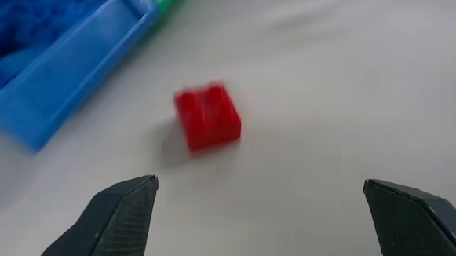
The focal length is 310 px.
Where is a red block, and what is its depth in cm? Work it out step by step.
Position in the image: (208, 116)
Opposite edges: (181, 123), (236, 108)
Apparent span = √((236 − 181)² + (123 − 108)²) = 57 px
True span ≈ 3.3 cm
Depth = focal length × true span ÷ apparent span = 310 × 3.3 ÷ 57 = 17.9 cm
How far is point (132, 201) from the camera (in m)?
0.08
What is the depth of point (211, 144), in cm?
18.2
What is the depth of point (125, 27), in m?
0.21
